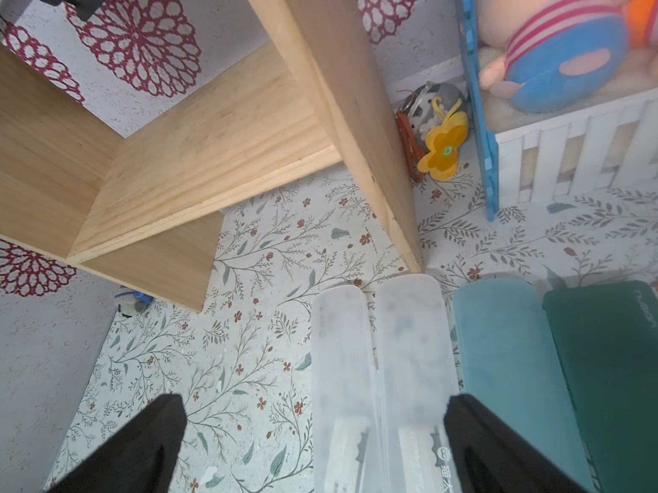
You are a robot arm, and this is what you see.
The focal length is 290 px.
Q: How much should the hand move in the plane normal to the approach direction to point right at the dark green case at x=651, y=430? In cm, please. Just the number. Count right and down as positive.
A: (24.0, 11.2)
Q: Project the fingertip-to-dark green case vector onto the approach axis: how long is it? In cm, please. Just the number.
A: 6.8
